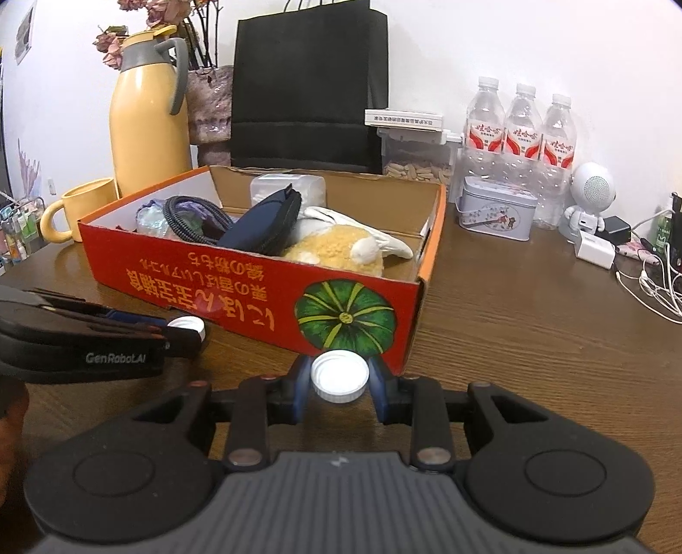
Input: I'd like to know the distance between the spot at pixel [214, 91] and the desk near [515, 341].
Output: 58.2 cm.
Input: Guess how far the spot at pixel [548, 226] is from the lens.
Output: 44.5 cm.
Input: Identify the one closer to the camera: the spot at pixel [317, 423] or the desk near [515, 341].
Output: The spot at pixel [317, 423].
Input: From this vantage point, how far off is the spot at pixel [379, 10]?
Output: 41.5 cm.
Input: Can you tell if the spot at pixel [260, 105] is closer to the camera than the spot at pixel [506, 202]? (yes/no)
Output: No.
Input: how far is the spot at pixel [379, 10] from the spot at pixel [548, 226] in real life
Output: 46.9 cm.
